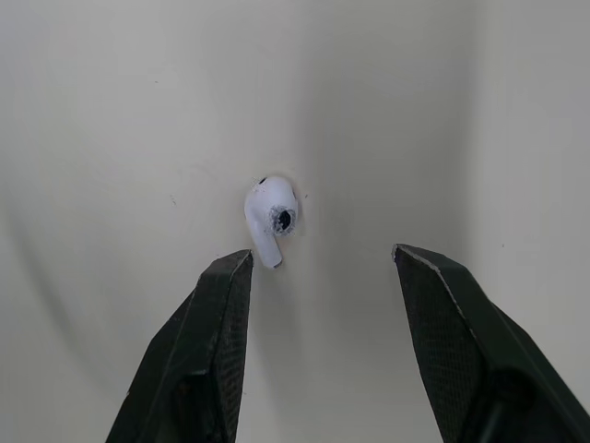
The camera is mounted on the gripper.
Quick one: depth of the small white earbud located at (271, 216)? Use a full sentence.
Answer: The distance from the camera to the small white earbud located at (271, 216) is 113 millimeters.
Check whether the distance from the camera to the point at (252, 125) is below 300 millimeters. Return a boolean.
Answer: True
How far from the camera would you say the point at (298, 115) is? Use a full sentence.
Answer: Measured from the camera, the point at (298, 115) is 107 millimeters away.
